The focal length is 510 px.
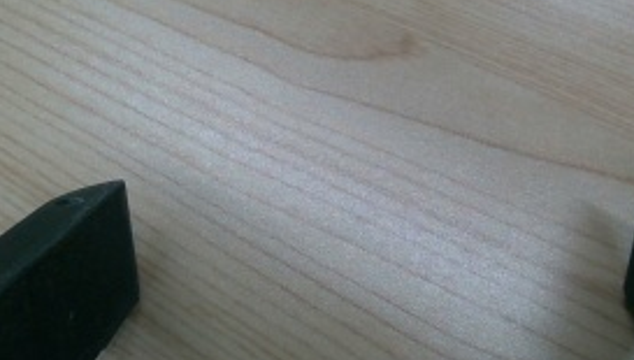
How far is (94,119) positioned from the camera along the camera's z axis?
0.356ft

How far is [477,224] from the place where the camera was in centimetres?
9.9

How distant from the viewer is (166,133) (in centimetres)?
10.7

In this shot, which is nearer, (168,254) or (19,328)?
(19,328)

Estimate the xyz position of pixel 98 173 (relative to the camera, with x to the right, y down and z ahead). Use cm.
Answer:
(-4.5, -0.1, 10.5)

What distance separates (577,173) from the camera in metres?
0.101

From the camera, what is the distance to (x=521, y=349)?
0.302 feet

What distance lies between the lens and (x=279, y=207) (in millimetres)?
101

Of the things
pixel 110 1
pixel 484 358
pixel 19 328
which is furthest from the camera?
pixel 110 1

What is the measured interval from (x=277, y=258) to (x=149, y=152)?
35mm

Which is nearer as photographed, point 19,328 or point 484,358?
point 19,328

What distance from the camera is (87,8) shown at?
11.7cm

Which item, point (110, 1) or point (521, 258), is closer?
point (521, 258)

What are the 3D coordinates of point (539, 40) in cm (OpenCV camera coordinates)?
(5.0, -3.1, 10.9)

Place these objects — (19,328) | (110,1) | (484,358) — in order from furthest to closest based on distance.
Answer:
(110,1), (484,358), (19,328)

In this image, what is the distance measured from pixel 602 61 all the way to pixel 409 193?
0.174ft

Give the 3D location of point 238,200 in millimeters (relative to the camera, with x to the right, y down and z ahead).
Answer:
(-16, 4, 102)

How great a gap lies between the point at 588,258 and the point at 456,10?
60 mm

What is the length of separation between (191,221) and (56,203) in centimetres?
2.9

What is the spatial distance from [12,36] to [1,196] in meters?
0.038

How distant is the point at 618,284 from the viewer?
0.094 m

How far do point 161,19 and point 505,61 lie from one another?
3.05 inches

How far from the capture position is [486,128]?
0.341ft
